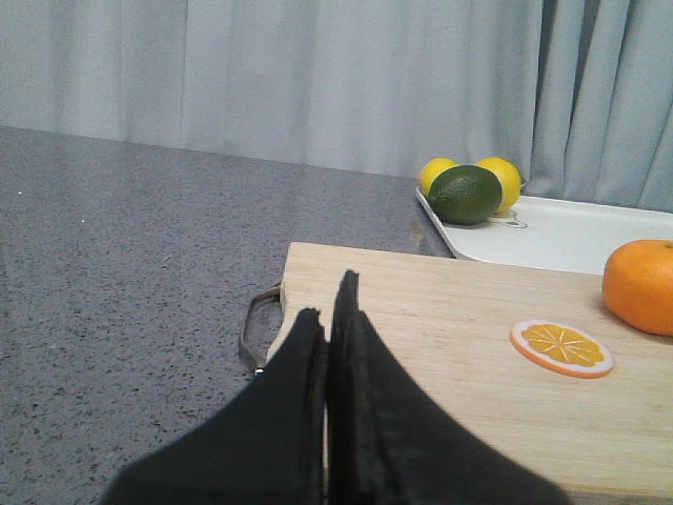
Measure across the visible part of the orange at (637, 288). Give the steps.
Actual size ~ 6.1 cm
Edge pixels: (637, 240), (637, 328)
Apparent size = 328 - 240 = 88 px
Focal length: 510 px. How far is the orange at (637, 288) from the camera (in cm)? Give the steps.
Depth = focal length * actual size / apparent size = 510 * 6.1 / 88 = 35.4 cm
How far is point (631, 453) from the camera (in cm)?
23.0
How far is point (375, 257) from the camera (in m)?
0.411
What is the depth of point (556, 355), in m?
0.296
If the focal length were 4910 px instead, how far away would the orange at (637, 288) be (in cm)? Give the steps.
Depth = focal length * actual size / apparent size = 4910 * 6.1 / 88 = 340.4 cm
